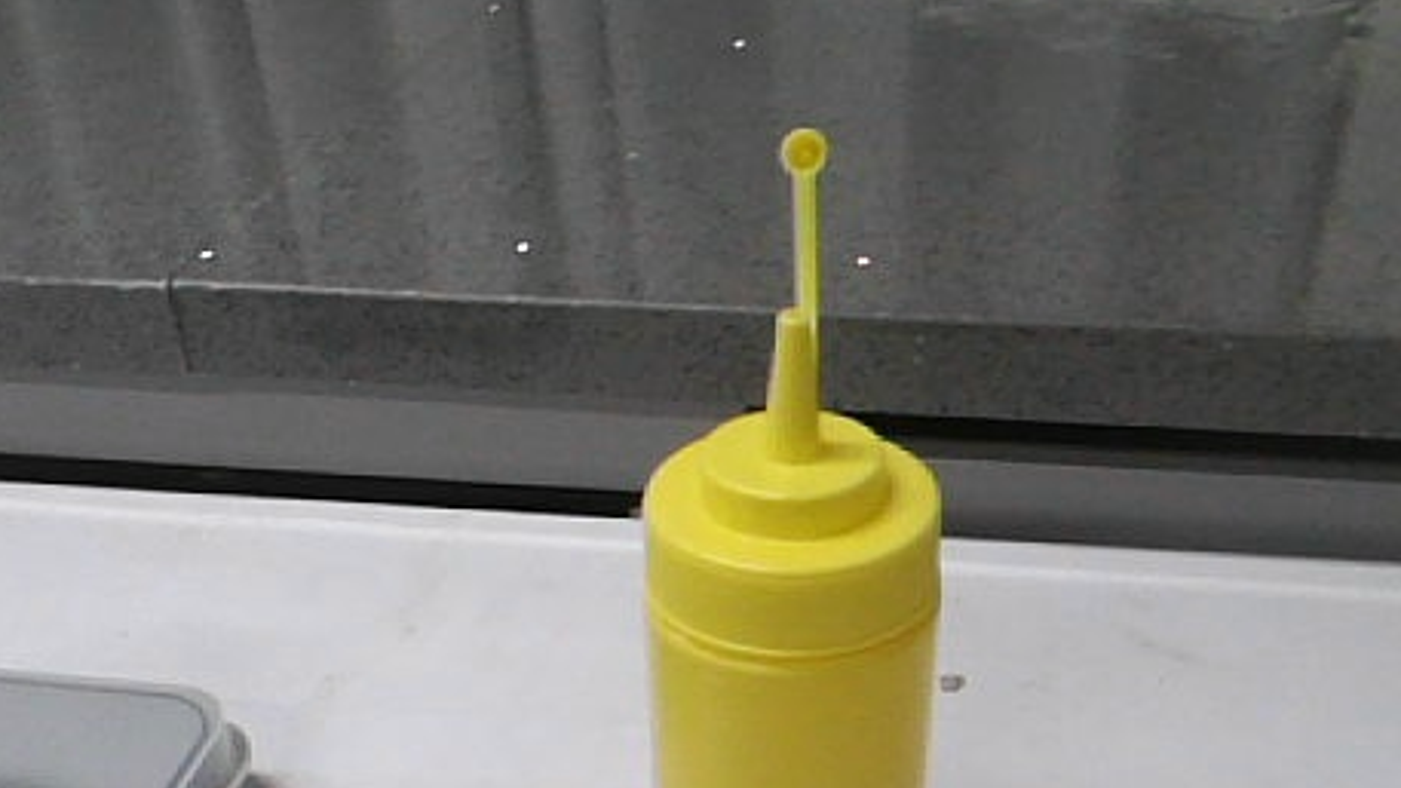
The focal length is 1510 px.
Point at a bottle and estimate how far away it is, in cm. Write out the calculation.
Location: (795, 522)
Opposite edges: (648, 600), (939, 600)
Span in pixels = 939 - 648 = 291 px
True span ≈ 5.9 cm
Depth = focal length · true span / span in pixels = 1510 · 5.9 / 291 = 30.6 cm
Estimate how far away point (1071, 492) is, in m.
0.590
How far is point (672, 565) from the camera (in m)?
0.299
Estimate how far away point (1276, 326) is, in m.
0.523
